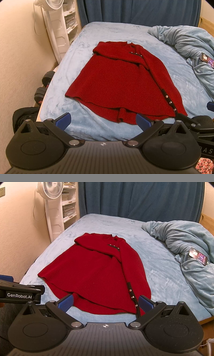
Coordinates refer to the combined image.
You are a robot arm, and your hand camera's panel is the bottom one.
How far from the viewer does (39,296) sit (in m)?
0.108

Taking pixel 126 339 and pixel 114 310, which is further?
pixel 114 310

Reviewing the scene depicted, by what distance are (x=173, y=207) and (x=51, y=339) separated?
1.816 meters

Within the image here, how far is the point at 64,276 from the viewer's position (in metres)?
0.425

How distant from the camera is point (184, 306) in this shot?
68mm

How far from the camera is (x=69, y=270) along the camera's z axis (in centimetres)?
45.5

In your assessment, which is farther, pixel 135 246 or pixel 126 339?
pixel 135 246

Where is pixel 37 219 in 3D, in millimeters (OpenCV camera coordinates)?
(-824, -627, 860)

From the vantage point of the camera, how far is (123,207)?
1.287m

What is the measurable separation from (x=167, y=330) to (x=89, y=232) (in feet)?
3.112

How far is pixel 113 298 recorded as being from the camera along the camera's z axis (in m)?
0.376

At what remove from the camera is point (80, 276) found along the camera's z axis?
43.8 cm

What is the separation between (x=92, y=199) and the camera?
1.211m

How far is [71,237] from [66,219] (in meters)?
0.638

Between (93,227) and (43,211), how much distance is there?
0.722 meters

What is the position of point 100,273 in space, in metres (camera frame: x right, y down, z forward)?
(-0.030, 0.008, 0.462)

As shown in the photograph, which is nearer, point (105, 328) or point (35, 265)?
point (105, 328)
